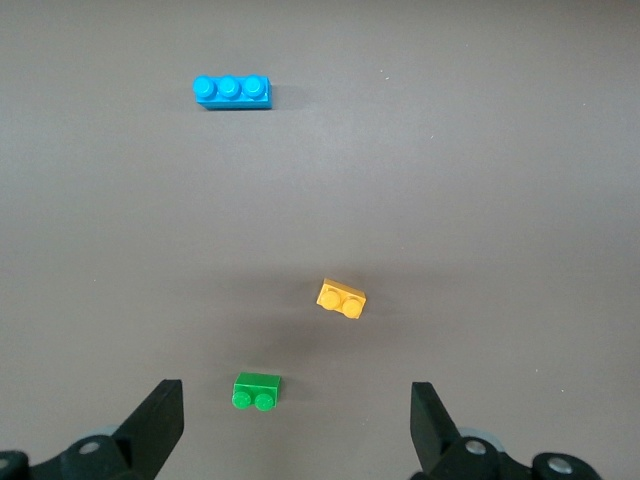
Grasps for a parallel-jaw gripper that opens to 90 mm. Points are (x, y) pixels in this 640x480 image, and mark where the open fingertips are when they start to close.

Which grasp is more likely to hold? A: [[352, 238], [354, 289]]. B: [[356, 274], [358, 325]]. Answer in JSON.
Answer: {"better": "B", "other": "finger_hits_object"}

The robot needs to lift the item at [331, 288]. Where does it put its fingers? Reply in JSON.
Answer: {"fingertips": [[335, 313], [346, 280]]}

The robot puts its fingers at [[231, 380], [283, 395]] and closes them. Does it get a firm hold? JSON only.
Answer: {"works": true}

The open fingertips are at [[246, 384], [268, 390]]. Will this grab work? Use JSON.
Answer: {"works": false, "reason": "too_narrow"}

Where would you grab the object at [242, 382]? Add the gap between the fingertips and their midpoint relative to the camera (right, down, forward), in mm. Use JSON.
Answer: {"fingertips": [[255, 411], [258, 365]], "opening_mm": 71, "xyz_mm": [-97, 212, 567]}

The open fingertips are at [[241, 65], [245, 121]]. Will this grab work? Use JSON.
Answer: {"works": true}

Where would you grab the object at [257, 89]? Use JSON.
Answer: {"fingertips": [[233, 73], [236, 113]]}

